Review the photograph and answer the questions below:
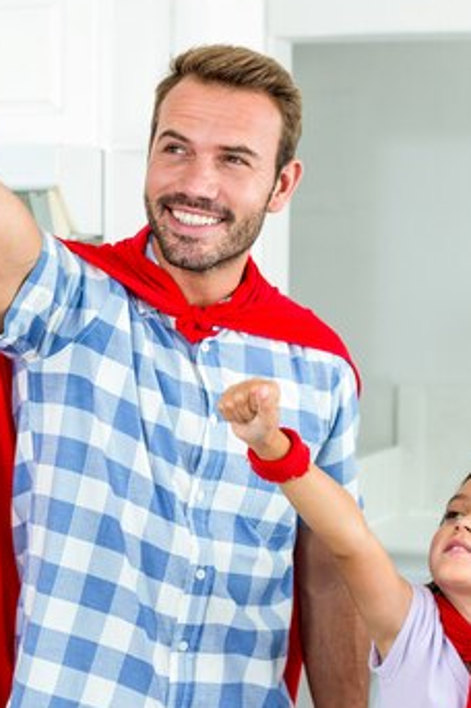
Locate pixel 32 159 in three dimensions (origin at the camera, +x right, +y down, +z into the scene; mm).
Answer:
(-362, -345, 3056)

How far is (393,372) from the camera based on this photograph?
17.0 feet

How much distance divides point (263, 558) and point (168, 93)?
1.87 ft

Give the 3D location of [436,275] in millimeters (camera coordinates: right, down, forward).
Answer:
(603, -235, 5162)

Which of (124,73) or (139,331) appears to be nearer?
(139,331)

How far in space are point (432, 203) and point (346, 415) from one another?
3.11 metres

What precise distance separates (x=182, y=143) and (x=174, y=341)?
0.23 m

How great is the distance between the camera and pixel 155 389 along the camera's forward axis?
1.98 m

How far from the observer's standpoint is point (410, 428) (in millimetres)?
5150

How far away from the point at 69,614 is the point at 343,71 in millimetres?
3446

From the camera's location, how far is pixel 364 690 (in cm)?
217

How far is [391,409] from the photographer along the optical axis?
17.0ft

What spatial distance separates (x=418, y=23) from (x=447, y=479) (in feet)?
6.55

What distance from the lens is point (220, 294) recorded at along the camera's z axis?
6.74ft

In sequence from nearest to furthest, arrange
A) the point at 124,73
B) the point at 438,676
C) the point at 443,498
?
1. the point at 438,676
2. the point at 124,73
3. the point at 443,498

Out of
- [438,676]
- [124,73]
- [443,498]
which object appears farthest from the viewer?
[443,498]

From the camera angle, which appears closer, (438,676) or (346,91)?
(438,676)

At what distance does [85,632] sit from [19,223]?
0.48 metres

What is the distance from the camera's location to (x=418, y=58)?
5.13 metres

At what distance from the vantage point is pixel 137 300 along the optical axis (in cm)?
201

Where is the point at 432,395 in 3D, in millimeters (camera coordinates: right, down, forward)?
(590, 124, 5140)

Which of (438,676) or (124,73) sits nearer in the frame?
(438,676)

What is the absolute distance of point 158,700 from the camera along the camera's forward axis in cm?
196
